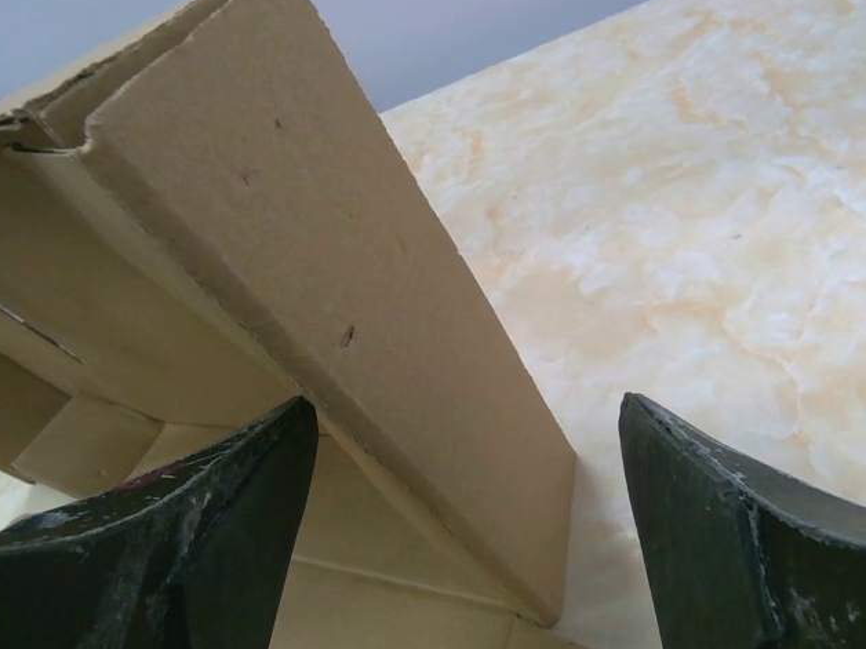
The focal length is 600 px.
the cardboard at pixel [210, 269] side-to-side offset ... 0.035m left.
